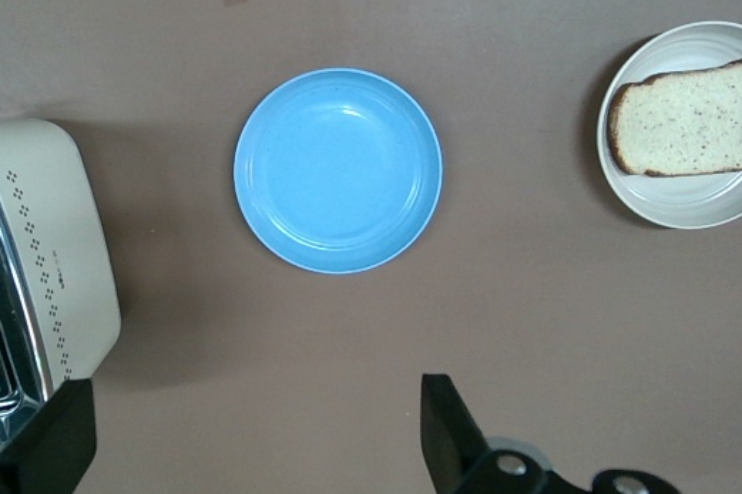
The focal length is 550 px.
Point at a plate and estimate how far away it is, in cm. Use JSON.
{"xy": [338, 155], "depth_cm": 54.1}
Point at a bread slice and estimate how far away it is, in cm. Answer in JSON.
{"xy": [677, 123], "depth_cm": 52.7}
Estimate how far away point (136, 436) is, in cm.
59.3
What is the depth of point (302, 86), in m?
0.522
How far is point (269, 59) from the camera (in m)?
0.534
